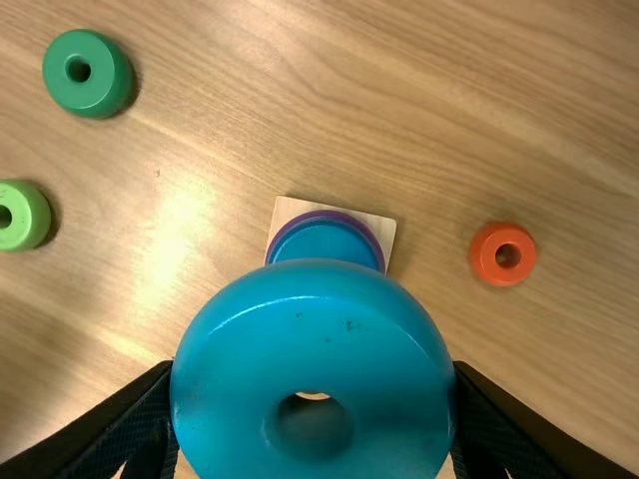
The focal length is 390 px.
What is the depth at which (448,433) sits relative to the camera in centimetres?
8.3

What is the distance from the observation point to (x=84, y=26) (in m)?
0.274

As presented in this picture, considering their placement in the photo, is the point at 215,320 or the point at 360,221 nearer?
the point at 215,320

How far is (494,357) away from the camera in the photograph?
0.287 m

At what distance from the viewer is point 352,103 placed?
271mm

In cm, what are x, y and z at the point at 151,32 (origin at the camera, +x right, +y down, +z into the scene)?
(-11.5, -14.9, 27.3)

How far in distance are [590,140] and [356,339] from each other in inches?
10.94

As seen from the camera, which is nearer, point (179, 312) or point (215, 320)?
point (215, 320)

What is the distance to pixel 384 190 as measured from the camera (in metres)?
0.277

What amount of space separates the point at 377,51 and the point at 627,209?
0.681ft

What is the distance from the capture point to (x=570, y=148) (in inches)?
10.52

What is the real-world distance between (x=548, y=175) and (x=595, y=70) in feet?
0.247

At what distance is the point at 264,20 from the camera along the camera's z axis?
10.54 inches

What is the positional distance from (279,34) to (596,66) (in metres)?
0.218

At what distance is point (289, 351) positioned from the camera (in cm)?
7.9

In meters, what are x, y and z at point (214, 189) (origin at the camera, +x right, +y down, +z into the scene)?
(-0.072, -0.038, 0.283)

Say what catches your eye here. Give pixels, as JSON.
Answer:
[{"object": "light blue ring", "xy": [314, 345]}, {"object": "orange ring", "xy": [488, 254]}]
